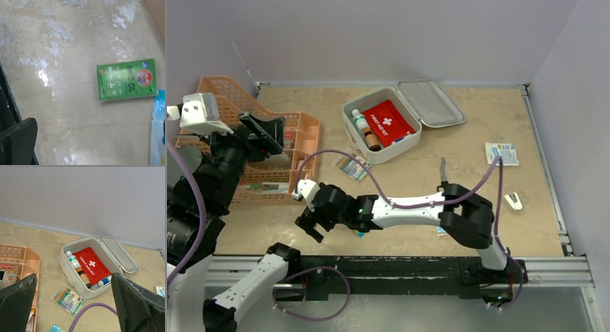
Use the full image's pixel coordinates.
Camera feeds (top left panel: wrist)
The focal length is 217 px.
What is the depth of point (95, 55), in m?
0.23
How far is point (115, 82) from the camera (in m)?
0.21
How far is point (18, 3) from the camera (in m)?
0.24
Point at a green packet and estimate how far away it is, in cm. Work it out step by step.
Position in the image: (127, 79)
Edge pixels: (98, 83), (155, 77)
Size in pixels = sqrt((155 - 98)**2 + (83 - 77)**2) = 57 px
Real size ~ 5.5 cm
Depth = focal length * real size / size in pixels = 217 * 5.5 / 57 = 20.9 cm
